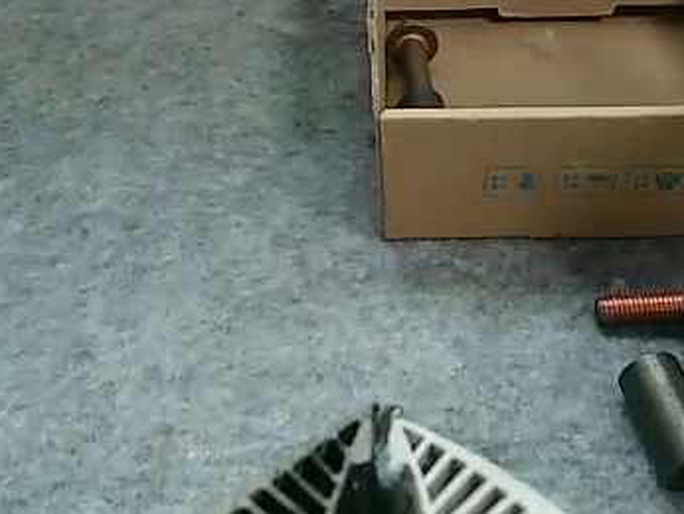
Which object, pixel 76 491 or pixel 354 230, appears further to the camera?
pixel 354 230

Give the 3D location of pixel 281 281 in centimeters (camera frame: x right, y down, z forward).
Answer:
(-1.9, 0.8, 29.1)

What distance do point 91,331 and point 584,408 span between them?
150mm

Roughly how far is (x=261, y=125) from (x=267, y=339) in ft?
0.347

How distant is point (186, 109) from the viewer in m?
0.357

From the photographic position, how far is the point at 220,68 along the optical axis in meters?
0.377

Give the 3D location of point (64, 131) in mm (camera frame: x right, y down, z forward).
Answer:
(-103, -47, 351)

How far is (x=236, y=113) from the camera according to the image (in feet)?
1.161

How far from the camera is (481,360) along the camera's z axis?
10.35 inches

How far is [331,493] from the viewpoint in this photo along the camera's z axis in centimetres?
11.5

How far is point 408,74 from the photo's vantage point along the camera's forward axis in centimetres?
34.2

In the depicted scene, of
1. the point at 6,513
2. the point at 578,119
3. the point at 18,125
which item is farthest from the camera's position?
the point at 18,125

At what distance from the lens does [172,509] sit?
0.773 ft

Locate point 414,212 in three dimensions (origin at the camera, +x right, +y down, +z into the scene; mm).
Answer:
(23, -14, 289)

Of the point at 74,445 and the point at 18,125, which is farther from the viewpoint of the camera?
the point at 18,125

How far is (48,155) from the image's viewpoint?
0.342 meters

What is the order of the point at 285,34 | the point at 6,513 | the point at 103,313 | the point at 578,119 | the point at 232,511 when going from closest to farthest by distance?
the point at 232,511 → the point at 6,513 → the point at 578,119 → the point at 103,313 → the point at 285,34

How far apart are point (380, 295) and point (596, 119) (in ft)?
0.281

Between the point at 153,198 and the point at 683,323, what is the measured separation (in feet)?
0.605

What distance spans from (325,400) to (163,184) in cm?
11.3

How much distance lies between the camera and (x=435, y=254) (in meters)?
0.295

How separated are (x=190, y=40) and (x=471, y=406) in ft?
0.717

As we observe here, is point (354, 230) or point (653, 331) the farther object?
point (354, 230)
